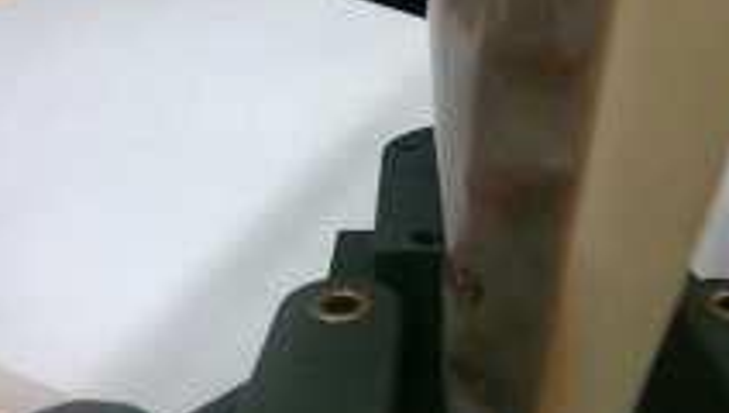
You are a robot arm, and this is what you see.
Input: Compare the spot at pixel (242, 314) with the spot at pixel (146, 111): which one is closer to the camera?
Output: The spot at pixel (242, 314).
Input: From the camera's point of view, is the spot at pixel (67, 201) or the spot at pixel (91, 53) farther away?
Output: The spot at pixel (91, 53).
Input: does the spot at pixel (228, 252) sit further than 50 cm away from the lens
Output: No.
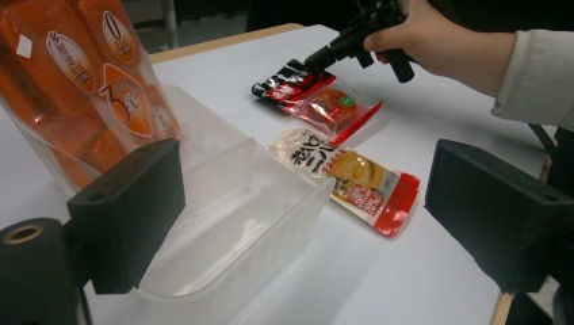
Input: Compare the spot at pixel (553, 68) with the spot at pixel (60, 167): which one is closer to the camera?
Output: The spot at pixel (60, 167).
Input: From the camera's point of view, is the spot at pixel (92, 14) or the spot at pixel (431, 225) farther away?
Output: The spot at pixel (431, 225).
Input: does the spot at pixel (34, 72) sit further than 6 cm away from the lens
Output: Yes.
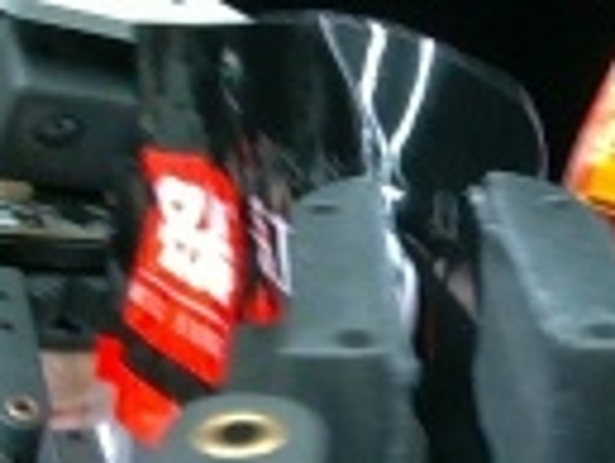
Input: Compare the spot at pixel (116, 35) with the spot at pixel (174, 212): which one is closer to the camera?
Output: The spot at pixel (174, 212).
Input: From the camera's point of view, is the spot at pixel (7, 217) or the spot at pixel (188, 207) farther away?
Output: The spot at pixel (7, 217).
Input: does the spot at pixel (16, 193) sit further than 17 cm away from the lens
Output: Yes.
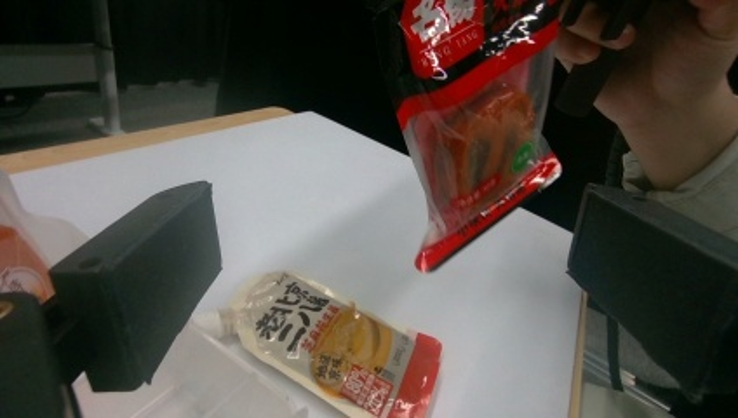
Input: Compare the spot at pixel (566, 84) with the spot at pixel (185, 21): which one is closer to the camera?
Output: The spot at pixel (566, 84).
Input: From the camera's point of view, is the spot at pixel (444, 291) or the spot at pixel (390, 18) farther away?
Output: The spot at pixel (444, 291).
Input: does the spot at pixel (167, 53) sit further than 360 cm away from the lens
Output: No.
